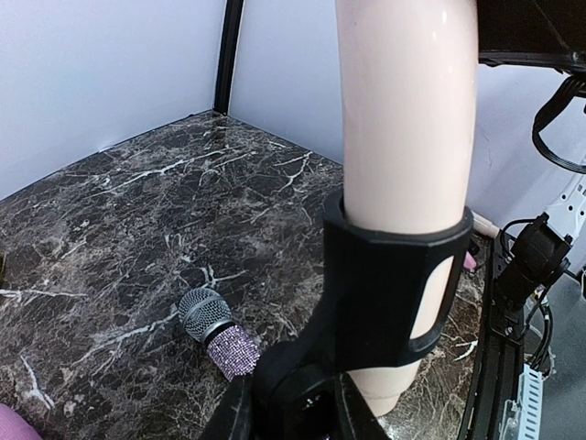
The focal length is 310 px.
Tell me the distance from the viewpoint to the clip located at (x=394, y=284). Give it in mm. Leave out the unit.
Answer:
71
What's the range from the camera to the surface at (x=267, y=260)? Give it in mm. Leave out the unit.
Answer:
399
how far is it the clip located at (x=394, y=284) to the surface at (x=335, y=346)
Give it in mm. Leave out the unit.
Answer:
24
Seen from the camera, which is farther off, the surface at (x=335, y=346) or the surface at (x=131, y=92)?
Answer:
surface at (x=131, y=92)
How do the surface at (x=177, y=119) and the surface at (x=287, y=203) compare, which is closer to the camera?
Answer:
surface at (x=287, y=203)
